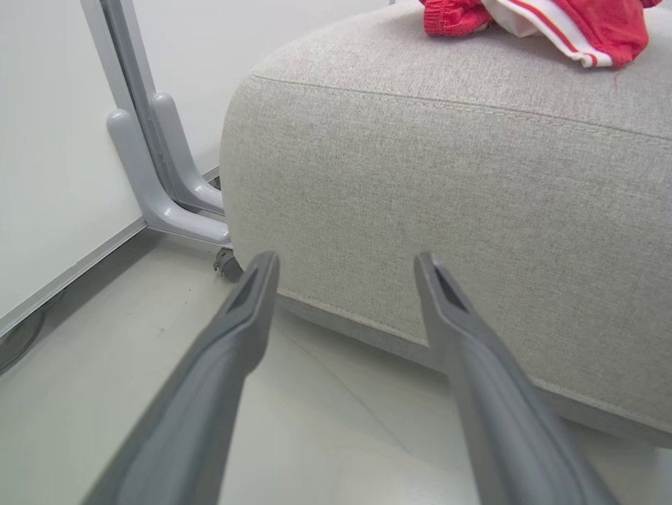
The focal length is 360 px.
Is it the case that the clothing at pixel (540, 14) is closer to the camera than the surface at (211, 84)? Yes.
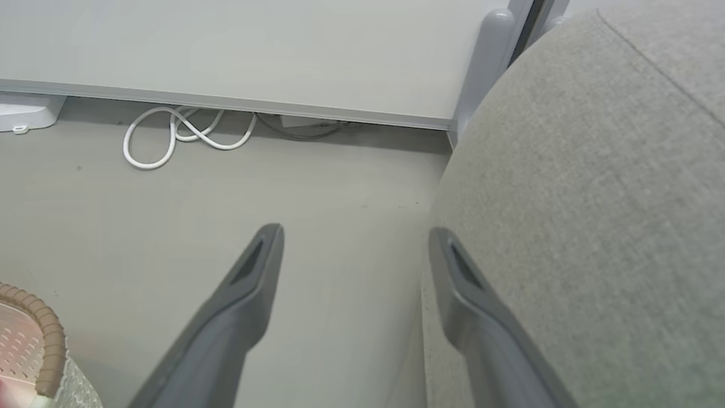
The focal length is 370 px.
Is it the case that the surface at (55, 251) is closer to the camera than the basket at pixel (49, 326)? No.
